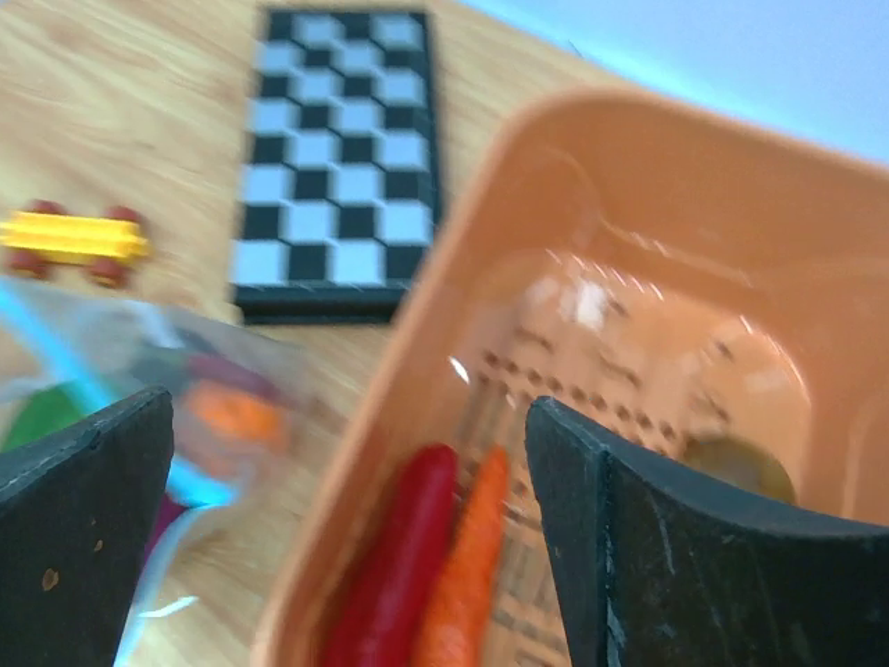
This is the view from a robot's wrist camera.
Query: Would the gripper have to move left or right to meet the carrot near (457, 612)?
(1) right
(2) left
Result: 1
Query: how far do I still have to push forward to be even with the carrot near (457, 612)
I need it in inches.
Result: 0.2 inches
Query: What lateral offset do the fingertips have to make up to be aligned with the red pepper near (371, 635) in inches?
Result: right: 0.2 inches
